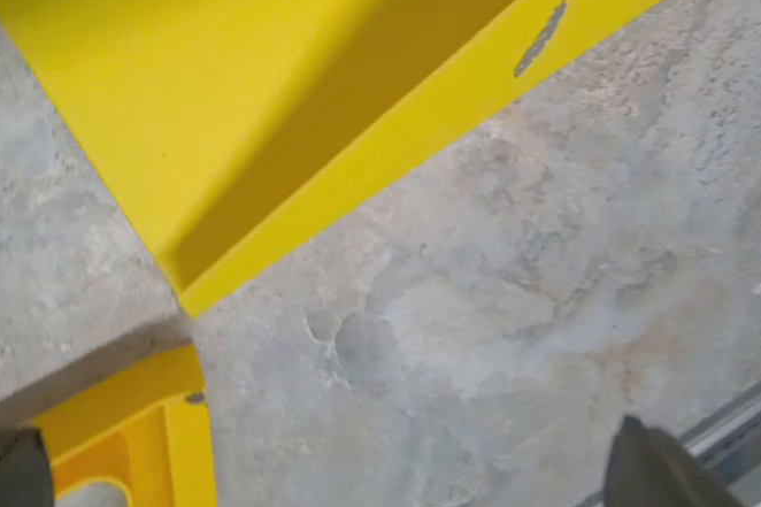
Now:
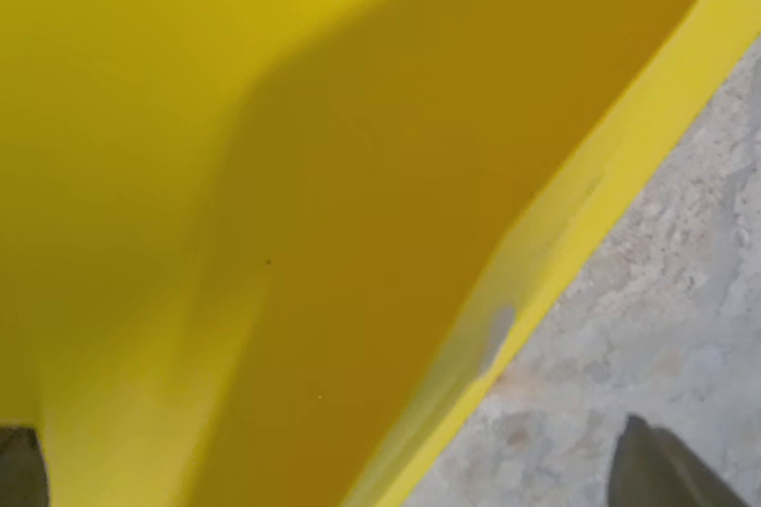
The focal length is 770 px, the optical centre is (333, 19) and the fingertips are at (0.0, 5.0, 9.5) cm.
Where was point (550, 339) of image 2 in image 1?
[542, 100]
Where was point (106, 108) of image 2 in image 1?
out of view
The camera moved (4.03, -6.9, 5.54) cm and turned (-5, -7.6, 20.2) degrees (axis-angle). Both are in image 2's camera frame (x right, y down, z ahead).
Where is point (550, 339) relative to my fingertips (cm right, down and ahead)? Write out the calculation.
Same point in image 1: (542, 100)
Lens distortion: small
Without the rotation = (542, 100) rotated by (5, 7.6, -20.2) degrees = (658, -63)
Parallax in y = -63 - 339 = -402 px
Pixels from centre = -63 - 19 = -82 px
Depth = (focal length * move down - pixels from centre * move ahead) / parallax = (770 * (-6.9) - (-82) * 5.54) / (-402) = (-5313 - (-454.28)) / (-402) = -4858.72 / (-402) = 12.1 cm
Right of the camera ≈ 3.4 cm
Down from the camera ≈ 4.7 cm
Offset = (right, down, depth) - fingertips = (3.4, 4.7, 12.1) - (0.0, 5.0, 9.5) = (3.4, -0.3, 2.6) cm
If I closed now, would that point be between the fingertips? no
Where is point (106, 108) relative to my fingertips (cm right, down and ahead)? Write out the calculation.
Same point in image 1: out of view, so can't triangulate
Estimated depth ≈ 9.5 cm
Right of the camera = (x - centre x) * depth / focal length = (106 - 333) * 9.5 / 770 = -2.8 cm
Down from the camera = (y - centre y) * depth / focal length = (108 - 19) * 9.5 / 770 = 1.1 cm
Offset = (right, down, depth) - fingertips = (-2.8, 1.1, 9.5) - (0.0, 5.0, 9.5) = (-2.8, -3.9, 0.0) cm
If I closed now, would that point be between the fingertips? no
